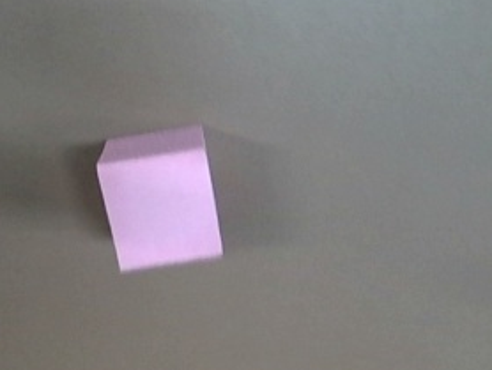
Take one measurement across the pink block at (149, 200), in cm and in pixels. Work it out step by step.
Actual span ≈ 5.9 cm
Edge pixels: (107, 207), (213, 190)
Span in the image = sqrt((213 - 107)^2 + (207 - 190)^2) = 107 px
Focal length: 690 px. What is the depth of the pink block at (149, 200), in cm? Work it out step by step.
Distance from the camera = focal length * actual span / span in the image = 690 * 5.9 / 107 = 38.0 cm
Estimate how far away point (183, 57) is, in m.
0.402
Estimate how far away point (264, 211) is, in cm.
43.5
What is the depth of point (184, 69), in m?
0.405
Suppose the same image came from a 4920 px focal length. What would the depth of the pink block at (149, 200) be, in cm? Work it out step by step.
Distance from the camera = focal length * actual span / span in the image = 4920 * 5.9 / 107 = 271.3 cm
